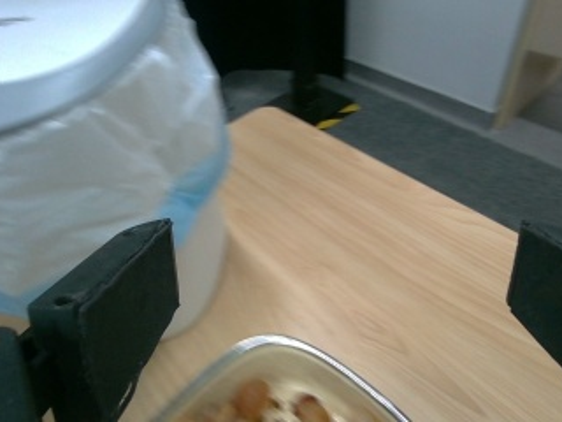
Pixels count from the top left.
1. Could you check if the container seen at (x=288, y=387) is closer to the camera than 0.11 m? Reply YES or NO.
NO.
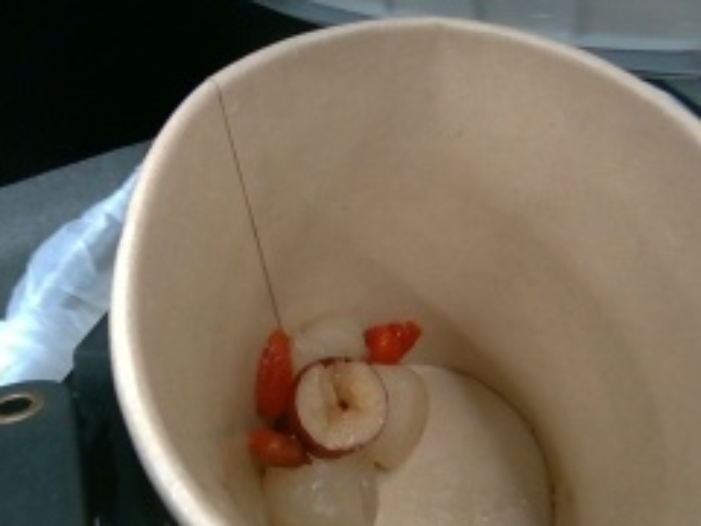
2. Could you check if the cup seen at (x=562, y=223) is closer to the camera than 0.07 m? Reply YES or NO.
NO.
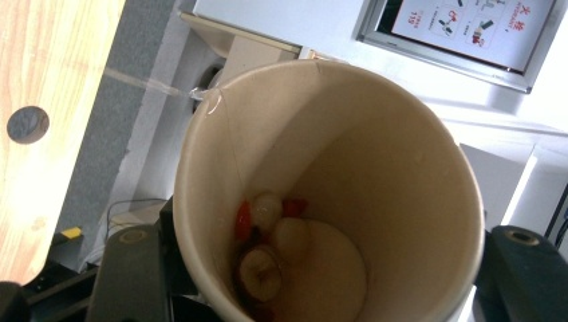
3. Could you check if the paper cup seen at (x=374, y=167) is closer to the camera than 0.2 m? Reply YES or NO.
YES.
